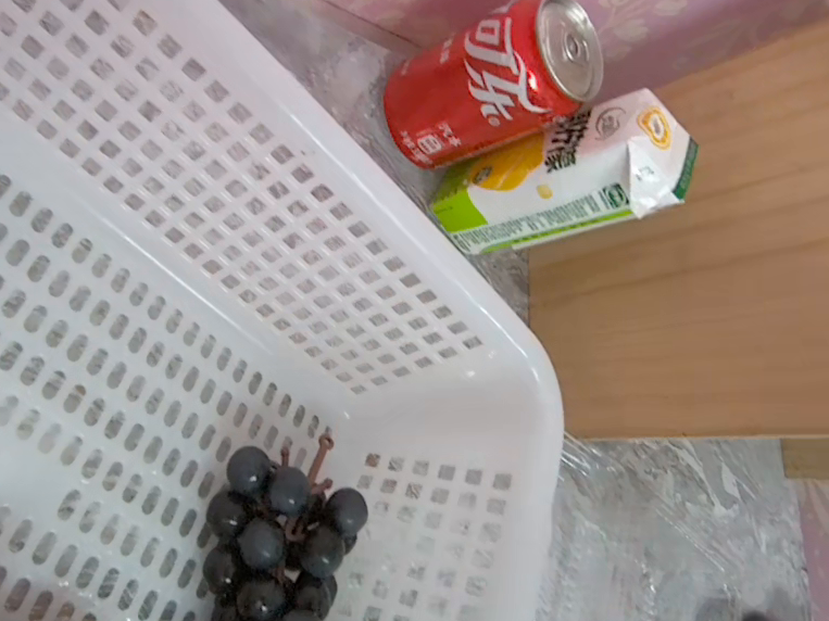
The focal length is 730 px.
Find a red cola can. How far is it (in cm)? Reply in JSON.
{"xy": [515, 74], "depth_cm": 36.1}
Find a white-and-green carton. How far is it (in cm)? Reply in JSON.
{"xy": [602, 168], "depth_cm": 36.7}
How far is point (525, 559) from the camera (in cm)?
29.1
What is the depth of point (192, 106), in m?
0.267
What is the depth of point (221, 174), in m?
0.283
